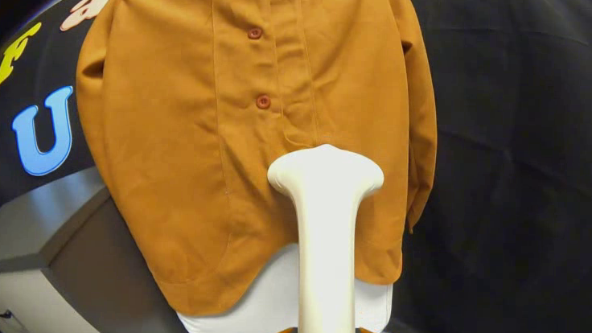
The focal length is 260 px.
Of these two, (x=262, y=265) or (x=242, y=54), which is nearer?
(x=242, y=54)

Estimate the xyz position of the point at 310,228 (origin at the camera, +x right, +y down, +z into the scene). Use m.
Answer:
(0.008, 0.039, 0.142)

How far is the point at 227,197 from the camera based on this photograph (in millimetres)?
290

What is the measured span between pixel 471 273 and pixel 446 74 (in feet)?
2.27

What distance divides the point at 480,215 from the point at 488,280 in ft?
0.73

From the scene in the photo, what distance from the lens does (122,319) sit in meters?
0.19

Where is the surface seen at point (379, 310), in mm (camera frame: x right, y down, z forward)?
(136, 270, 359)

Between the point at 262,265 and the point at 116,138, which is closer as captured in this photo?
the point at 116,138

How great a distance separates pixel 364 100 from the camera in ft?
1.01

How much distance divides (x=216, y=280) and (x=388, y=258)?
0.24m

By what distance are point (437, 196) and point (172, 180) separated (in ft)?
2.43

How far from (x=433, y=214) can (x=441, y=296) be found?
13.62 inches

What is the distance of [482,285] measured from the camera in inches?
21.44

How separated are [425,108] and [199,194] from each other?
325 mm

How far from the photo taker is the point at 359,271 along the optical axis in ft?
1.08

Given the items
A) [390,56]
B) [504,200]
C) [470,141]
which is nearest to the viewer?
[390,56]

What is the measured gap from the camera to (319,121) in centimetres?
30.4

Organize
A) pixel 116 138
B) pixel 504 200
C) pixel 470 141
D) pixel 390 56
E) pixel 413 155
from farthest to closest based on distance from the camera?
1. pixel 470 141
2. pixel 504 200
3. pixel 413 155
4. pixel 390 56
5. pixel 116 138

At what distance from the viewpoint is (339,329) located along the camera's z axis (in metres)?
0.10

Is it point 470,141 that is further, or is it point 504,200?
point 470,141

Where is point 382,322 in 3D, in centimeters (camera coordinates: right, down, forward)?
(14.8, 30.9, 36.4)

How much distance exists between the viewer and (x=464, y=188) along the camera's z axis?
625mm

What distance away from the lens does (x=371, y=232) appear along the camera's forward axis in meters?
0.33
